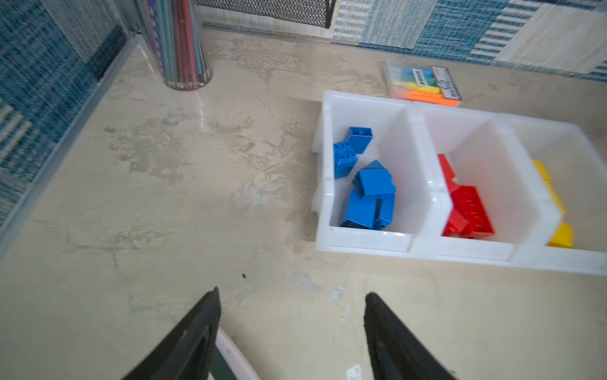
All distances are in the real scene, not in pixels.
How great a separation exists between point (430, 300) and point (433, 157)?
0.155 meters

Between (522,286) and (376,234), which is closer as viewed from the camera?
(376,234)

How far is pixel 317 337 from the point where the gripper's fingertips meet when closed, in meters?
0.163

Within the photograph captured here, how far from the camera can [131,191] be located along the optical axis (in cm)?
27.0

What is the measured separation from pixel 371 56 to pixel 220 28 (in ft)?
1.074

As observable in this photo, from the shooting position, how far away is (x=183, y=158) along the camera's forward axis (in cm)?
30.0

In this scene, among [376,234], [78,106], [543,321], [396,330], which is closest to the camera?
[396,330]

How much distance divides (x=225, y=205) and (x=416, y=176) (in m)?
0.233

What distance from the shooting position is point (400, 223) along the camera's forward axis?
0.870 ft

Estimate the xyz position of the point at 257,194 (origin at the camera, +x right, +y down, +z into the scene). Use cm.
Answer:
(-4.8, 1.3, 28.7)

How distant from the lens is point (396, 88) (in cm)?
40.1

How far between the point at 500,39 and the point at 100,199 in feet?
2.655

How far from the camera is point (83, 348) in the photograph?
7.76 inches

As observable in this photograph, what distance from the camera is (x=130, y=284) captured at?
0.225m

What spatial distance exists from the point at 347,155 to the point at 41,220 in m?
0.369

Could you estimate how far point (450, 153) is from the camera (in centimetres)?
34.7

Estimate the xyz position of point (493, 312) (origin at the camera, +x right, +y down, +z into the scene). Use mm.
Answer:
(236, 141, 249)

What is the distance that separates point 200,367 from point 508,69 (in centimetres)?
74.1

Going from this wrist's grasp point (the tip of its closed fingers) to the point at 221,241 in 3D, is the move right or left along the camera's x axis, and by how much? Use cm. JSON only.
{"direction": "left", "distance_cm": 8.5}

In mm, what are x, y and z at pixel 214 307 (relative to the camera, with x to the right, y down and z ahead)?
(-33, 48, 90)

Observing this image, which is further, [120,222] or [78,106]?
[78,106]

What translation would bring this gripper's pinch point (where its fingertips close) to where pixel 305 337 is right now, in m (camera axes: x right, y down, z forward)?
(0.014, 0.098, 0.126)

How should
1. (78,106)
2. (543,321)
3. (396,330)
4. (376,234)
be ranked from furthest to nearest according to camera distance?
1. (78,106)
2. (543,321)
3. (376,234)
4. (396,330)

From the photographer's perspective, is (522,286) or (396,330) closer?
(396,330)

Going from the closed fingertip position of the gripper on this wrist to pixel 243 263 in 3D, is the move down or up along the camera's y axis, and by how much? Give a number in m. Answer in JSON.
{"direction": "down", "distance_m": 0.035}

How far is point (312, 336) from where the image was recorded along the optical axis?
0.724 feet

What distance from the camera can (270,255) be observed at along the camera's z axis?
0.830 feet
